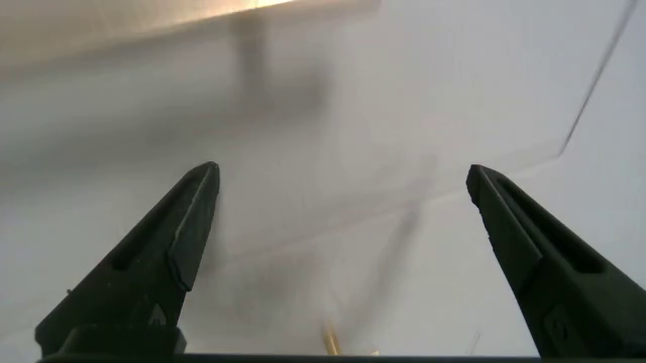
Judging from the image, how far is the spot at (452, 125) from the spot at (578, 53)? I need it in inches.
2.4
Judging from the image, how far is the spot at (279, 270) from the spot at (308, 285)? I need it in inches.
0.9
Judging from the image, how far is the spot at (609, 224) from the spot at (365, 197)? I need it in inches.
9.1
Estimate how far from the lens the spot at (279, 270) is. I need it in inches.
6.0
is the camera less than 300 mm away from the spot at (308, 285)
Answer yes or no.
yes
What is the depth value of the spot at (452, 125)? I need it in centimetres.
13.6
